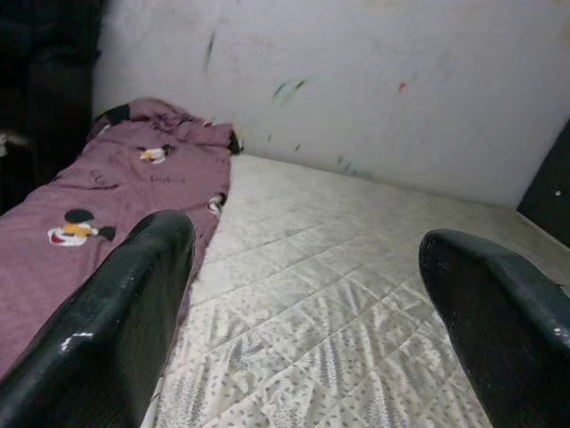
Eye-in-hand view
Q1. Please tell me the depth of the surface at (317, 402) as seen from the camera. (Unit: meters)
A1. about 0.515 meters

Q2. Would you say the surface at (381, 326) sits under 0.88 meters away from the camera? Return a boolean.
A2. true

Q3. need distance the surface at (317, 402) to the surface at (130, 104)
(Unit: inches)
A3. about 45.1 inches

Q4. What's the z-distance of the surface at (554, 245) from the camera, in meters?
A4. about 1.323 meters

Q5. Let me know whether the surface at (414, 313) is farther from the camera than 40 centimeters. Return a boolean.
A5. true

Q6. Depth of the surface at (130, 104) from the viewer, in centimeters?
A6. about 125.5 centimeters

